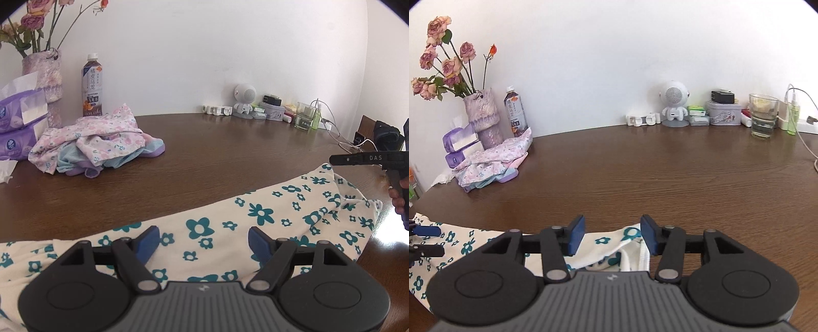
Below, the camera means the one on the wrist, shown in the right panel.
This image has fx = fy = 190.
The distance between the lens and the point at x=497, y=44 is 19.7 in.
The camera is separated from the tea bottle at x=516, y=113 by 23.0 in.
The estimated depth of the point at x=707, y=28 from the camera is 16.2 in.
